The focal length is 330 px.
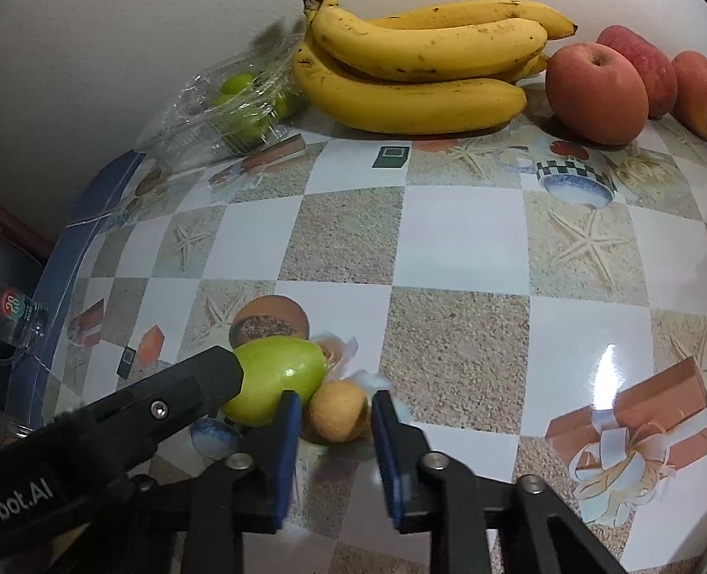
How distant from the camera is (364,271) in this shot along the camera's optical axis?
170mm

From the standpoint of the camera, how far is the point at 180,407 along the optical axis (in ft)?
0.279

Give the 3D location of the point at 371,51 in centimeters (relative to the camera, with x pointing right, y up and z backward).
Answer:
(1.4, 15.3, -17.0)

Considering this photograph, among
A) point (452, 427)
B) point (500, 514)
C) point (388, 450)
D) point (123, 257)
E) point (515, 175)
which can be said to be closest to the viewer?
point (500, 514)

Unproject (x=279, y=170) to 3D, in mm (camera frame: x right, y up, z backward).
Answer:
(-55, 90, -234)

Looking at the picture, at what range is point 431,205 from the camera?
0.174 m

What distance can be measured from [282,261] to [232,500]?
148 millimetres

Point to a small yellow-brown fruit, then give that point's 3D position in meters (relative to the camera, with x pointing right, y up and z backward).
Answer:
(338, 411), at (-0.006, -0.048, -0.120)

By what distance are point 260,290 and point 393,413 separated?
115 mm

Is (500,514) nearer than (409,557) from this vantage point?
Yes

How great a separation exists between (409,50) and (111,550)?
0.834 ft

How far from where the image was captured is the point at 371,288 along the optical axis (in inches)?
6.46

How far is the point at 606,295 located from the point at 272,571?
0.211 meters

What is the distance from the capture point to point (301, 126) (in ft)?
0.856

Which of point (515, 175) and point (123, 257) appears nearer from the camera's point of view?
point (515, 175)

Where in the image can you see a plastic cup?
(15, 317)

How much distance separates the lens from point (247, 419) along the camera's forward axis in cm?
12.4

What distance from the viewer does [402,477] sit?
0.072 metres

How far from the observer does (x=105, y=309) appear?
248mm
